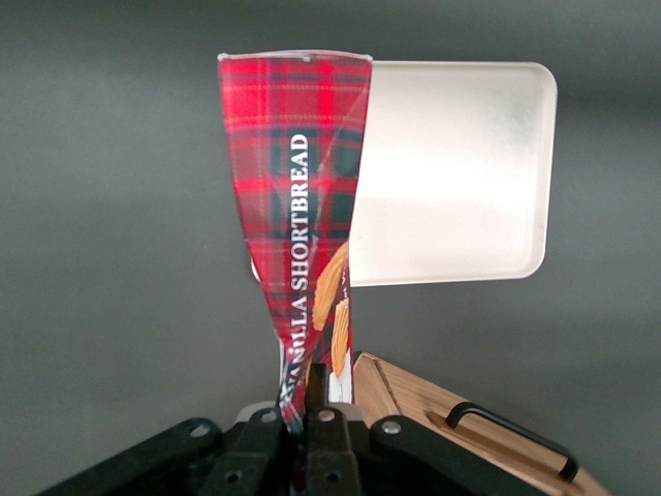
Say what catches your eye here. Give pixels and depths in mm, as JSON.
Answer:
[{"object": "carton", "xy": [293, 208], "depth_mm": 116}]

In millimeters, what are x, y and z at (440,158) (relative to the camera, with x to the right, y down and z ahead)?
(132, -117, 492)

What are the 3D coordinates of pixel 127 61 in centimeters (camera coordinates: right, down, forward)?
(-22.7, -21.1, 43.8)

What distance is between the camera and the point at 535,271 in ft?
1.753

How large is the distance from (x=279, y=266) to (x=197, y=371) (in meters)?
0.450

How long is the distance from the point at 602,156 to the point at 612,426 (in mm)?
397

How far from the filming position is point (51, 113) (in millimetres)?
440

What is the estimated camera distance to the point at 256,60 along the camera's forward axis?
11.0 cm

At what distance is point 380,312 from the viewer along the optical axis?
522 millimetres

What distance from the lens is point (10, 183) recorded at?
0.449 meters

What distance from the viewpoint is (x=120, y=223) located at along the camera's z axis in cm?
46.9

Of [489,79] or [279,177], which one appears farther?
[489,79]

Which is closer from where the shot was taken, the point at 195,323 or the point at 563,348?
the point at 195,323

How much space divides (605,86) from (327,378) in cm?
55.3

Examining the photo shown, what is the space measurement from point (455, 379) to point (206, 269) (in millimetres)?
365

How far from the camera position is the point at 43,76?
43.3 cm

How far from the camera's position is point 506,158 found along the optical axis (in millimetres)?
502

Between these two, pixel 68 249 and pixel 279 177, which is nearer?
pixel 279 177
